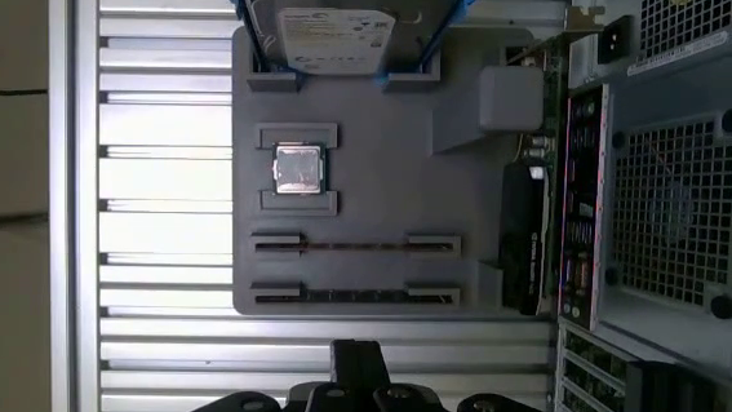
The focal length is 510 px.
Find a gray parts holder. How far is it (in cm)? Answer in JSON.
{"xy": [398, 234], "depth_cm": 36.5}
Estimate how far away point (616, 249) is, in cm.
30.1
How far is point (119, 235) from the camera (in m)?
0.372
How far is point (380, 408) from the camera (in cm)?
11.2
